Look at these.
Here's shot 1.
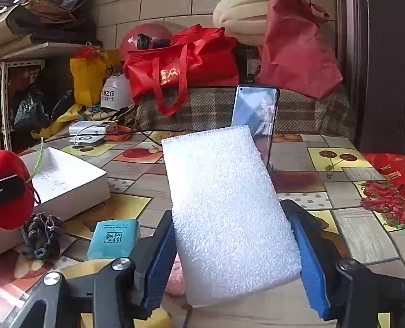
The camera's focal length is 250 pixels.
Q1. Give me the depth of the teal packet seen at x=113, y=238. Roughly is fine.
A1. Roughly 24 centimeters.

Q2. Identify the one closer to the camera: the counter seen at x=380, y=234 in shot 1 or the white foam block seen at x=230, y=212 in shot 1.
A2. The white foam block.

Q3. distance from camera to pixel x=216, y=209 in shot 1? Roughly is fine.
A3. Roughly 11 centimeters.

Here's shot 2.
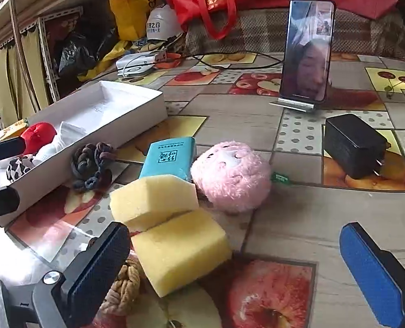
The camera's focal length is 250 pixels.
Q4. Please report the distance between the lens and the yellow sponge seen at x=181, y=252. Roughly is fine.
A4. Roughly 15 centimeters.

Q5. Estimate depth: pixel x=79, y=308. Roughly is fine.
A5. Roughly 7 centimeters.

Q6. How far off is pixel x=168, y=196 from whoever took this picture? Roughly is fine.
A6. Roughly 17 centimeters.

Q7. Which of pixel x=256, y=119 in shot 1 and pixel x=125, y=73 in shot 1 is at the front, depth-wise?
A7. Pixel x=256, y=119 in shot 1.

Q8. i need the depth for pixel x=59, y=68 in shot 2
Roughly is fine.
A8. Roughly 104 centimeters.

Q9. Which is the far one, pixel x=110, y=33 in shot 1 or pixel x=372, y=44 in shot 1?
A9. Pixel x=110, y=33 in shot 1.

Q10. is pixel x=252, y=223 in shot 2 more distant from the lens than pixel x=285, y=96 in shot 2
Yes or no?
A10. No.

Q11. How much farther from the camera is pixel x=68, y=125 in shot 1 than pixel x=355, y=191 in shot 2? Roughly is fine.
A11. 84 centimeters.

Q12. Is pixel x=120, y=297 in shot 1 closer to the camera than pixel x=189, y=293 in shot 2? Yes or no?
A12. Yes.

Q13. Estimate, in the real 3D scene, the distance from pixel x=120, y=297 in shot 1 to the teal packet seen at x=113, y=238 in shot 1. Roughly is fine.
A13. Roughly 18 centimeters.

